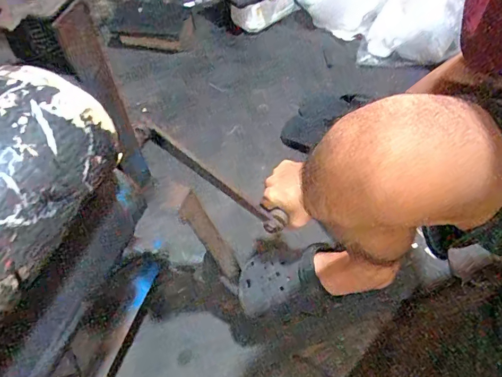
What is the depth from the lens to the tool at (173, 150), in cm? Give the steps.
Opposite edges: (149, 139), (285, 226)
Actual size across the line of sight ≈ 22.7 cm
Size in pixels = √((285 − 149)² + (226 − 139)²) = 161 px
Focal length ≈ 420 px
Distance = focal length × actual size / size in pixels = 420 × 22.7 / 161 = 59.2 cm
